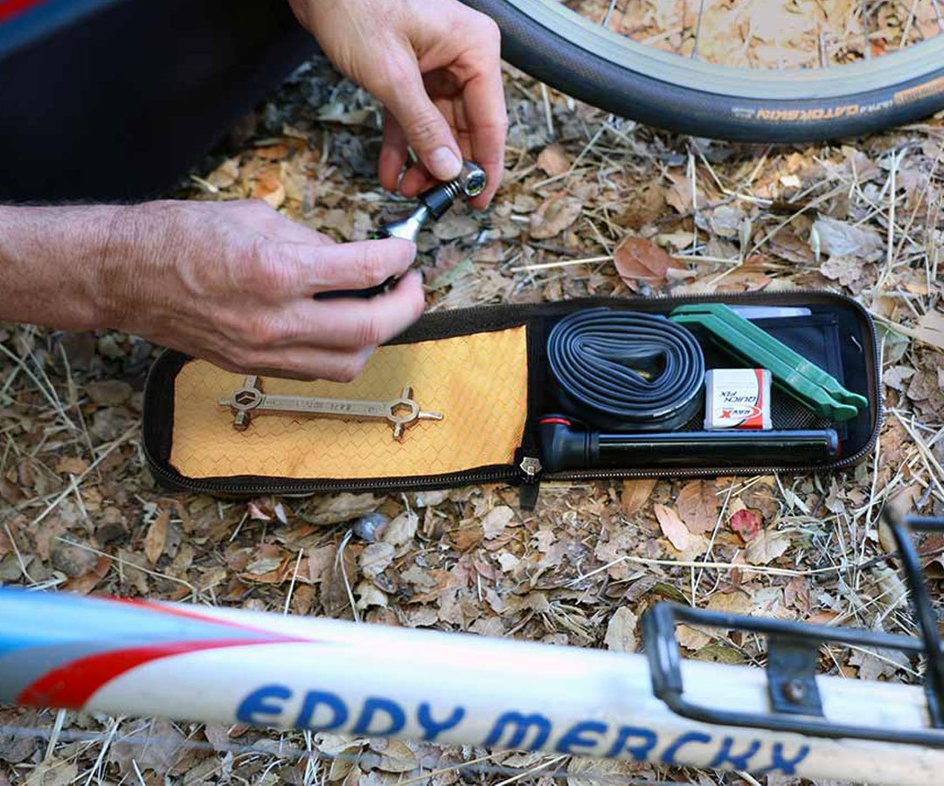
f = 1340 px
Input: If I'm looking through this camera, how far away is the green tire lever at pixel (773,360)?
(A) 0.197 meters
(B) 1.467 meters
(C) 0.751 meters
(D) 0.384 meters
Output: C
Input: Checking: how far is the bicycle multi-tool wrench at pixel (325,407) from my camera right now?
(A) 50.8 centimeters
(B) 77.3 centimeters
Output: B
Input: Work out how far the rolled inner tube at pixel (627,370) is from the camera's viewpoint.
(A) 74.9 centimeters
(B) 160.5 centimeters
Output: A
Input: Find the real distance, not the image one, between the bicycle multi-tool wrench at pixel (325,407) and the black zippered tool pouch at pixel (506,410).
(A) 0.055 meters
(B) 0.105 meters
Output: B
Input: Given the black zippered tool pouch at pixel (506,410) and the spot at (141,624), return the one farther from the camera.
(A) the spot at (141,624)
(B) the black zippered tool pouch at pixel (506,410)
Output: B
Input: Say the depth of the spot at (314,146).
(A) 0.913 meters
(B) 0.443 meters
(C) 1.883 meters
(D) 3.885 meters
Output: A
